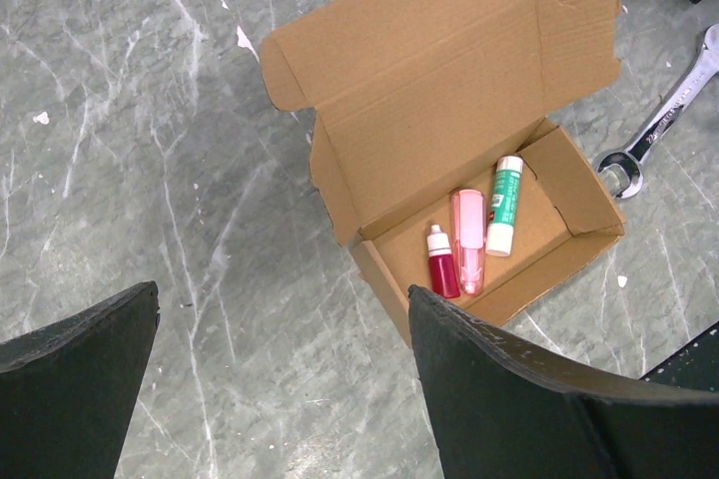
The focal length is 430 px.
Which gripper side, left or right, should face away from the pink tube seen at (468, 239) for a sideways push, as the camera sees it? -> left
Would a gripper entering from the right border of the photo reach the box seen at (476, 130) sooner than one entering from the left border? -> yes
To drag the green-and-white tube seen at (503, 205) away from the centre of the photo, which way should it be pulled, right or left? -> right
